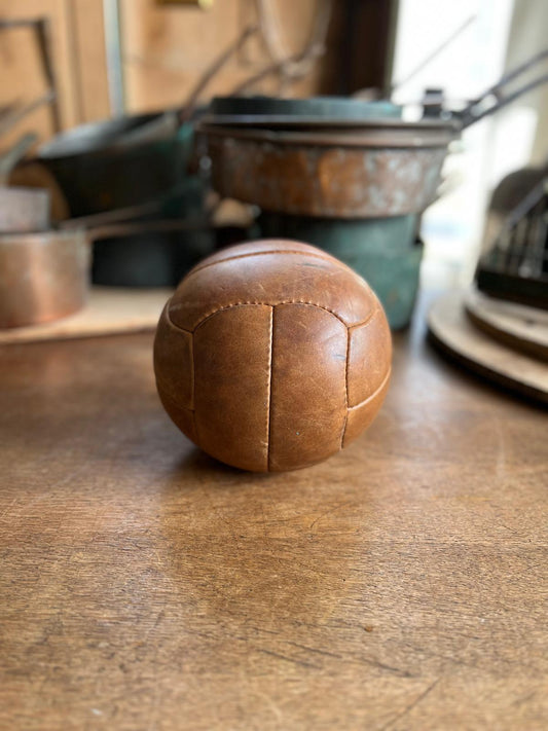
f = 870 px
Which is further into the scene, the point at (500, 331) or the point at (234, 323)? Return JSON.
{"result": "point at (500, 331)"}
At what distance from the camera does the leather medicine ball at (271, 356) appear, in m? Return JSON.
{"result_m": 0.789}
What distance separates the point at (447, 533) from the camera, in m? Return JSON.
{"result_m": 0.815}
Less than 1 metre from the camera: is that where the point at (214, 382) is? Return JSON.
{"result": true}
Please compute the straight-line distance between the point at (500, 331) and the leather medicine ball at (271, 356). Report lengths in m. Return JSON.
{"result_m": 0.468}
